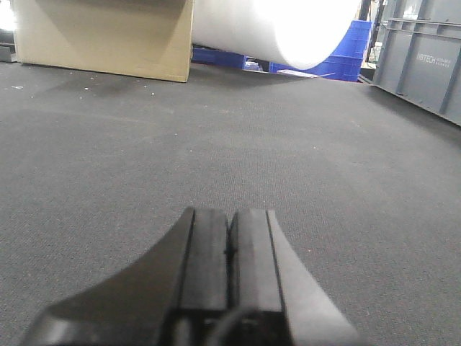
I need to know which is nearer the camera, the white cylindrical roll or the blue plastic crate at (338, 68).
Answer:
white cylindrical roll
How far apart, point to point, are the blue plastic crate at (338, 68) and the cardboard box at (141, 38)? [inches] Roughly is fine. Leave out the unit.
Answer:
36
